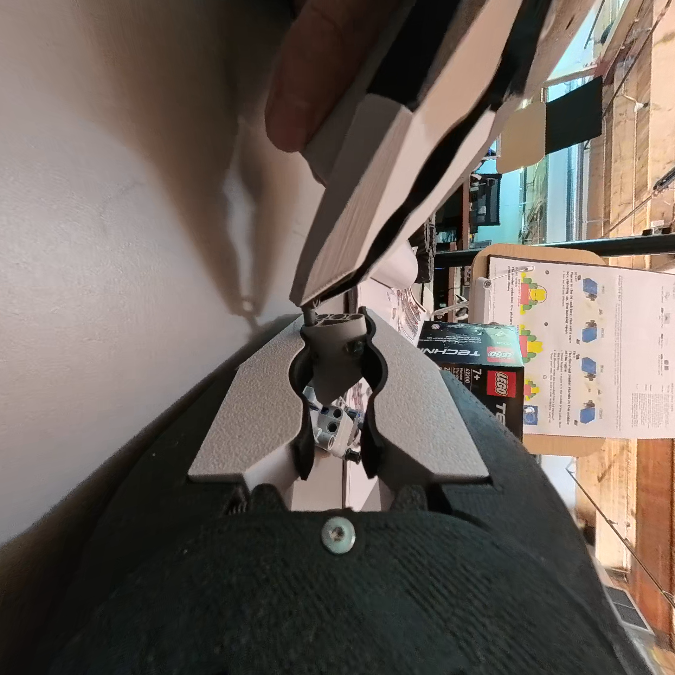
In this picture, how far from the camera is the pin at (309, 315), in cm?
11.2 cm
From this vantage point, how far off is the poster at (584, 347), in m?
0.469 m
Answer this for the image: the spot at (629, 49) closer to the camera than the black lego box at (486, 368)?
No
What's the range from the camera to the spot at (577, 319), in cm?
47.1 cm
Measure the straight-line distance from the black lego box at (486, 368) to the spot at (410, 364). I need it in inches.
11.5 in
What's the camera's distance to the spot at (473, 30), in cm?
6.5 cm
